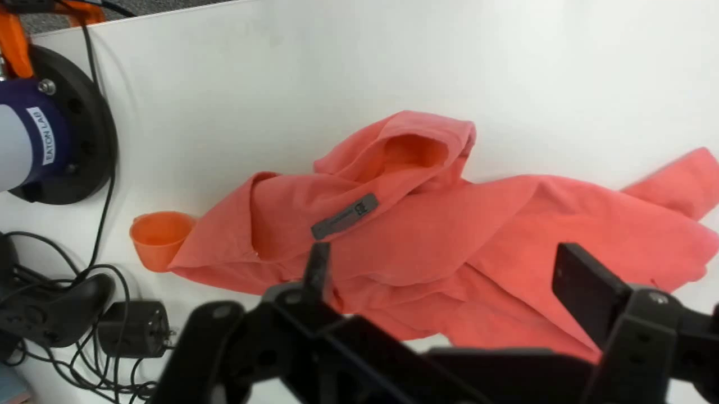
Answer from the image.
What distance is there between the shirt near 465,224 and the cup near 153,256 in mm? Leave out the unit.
297
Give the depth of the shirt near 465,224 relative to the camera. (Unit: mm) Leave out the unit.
353
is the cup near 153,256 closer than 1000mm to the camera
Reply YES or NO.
YES.
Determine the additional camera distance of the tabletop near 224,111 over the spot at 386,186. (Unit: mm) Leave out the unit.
65
